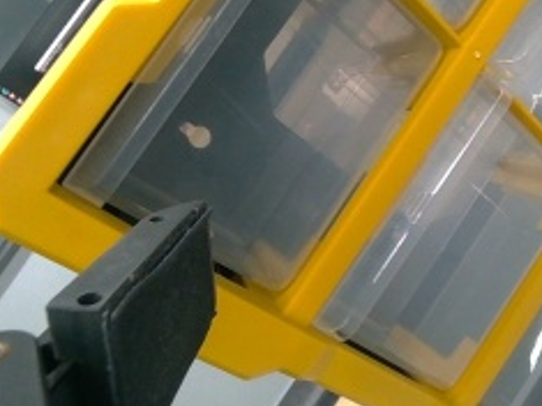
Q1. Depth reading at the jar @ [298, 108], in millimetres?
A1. No jar in view, so I can't say.

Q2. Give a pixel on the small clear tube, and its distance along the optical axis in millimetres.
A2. I can't find the small clear tube in this picture.

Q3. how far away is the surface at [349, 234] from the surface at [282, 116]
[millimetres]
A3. Close to 48 mm.

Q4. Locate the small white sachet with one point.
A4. I can't answer that: there isn't a small white sachet in the photo.

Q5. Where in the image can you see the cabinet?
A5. [245, 326]

